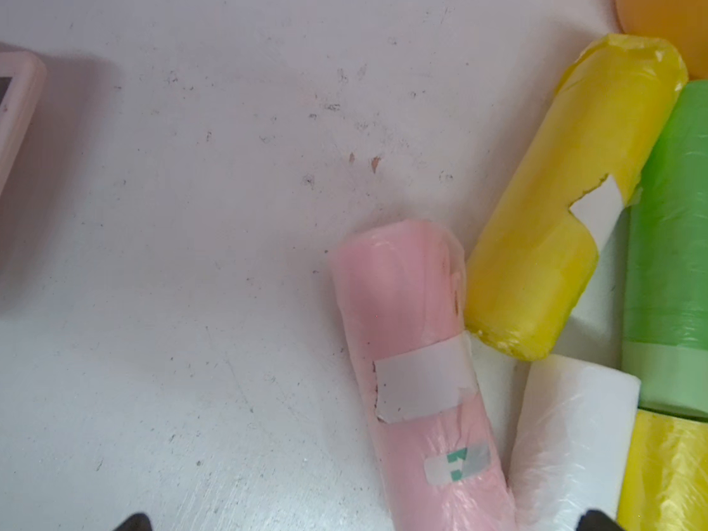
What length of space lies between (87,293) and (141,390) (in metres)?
0.05

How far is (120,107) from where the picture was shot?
0.21 m

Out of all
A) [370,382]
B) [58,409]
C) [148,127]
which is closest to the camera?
[370,382]

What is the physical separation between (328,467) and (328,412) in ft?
0.08

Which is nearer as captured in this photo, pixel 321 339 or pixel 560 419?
pixel 560 419

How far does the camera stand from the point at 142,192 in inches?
8.15

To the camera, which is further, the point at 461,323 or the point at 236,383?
the point at 236,383

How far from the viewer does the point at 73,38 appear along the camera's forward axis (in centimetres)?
21.5

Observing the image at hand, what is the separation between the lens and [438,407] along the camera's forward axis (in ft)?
0.52

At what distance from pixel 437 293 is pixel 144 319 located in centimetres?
13.5

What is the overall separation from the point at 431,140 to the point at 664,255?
12.1cm

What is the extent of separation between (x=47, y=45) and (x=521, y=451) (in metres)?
0.29

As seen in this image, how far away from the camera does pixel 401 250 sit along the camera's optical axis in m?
0.17

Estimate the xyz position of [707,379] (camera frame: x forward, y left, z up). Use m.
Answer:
(0.181, -0.155, -0.047)

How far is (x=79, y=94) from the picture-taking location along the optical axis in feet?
0.69

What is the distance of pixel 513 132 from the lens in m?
0.23

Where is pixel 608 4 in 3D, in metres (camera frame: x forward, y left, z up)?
(0.247, -0.143, 0.136)

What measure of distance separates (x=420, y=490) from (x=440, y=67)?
0.636ft

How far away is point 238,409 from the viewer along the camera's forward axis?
0.20 m

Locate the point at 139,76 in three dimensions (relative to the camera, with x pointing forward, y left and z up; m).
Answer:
(0.216, 0.104, 0.085)

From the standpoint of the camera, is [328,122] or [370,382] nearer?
[370,382]

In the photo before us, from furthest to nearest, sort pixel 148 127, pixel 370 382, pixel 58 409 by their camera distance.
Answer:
pixel 148 127 > pixel 58 409 > pixel 370 382

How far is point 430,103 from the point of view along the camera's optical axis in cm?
22.8
